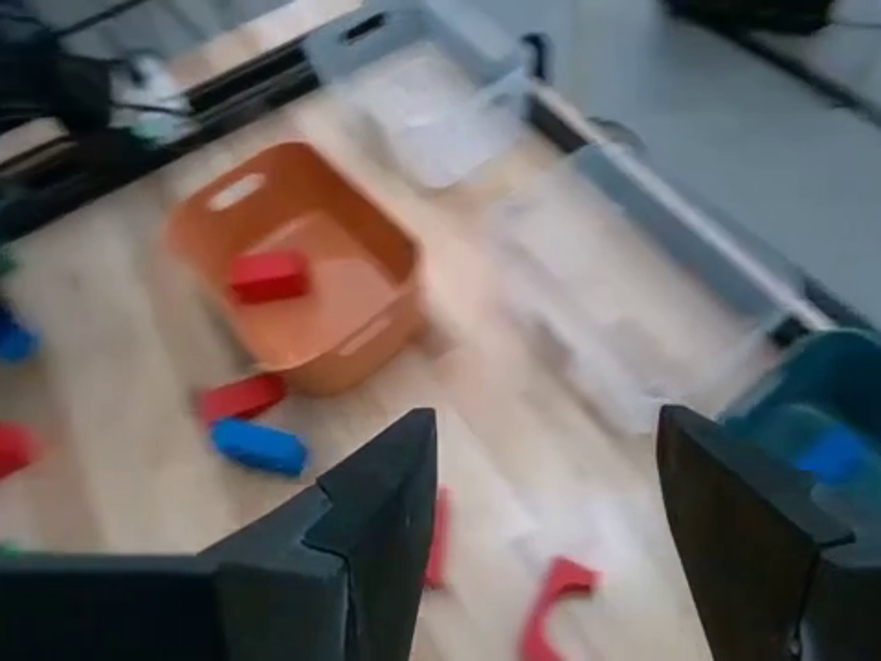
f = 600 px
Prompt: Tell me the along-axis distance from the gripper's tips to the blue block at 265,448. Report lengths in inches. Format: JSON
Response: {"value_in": 10.4}

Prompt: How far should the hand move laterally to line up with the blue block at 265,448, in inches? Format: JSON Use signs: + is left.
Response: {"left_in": 6.5}

